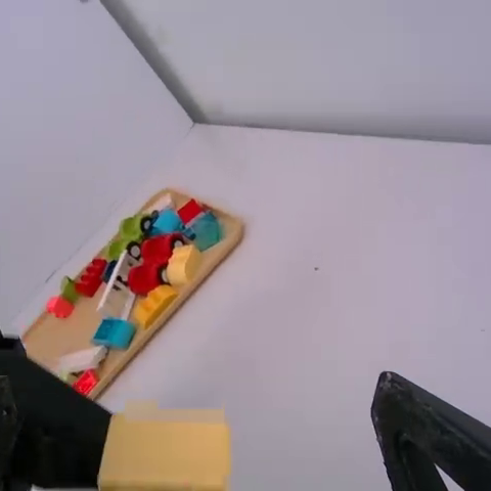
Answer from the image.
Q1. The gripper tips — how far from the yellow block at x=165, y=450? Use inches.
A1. 0.8

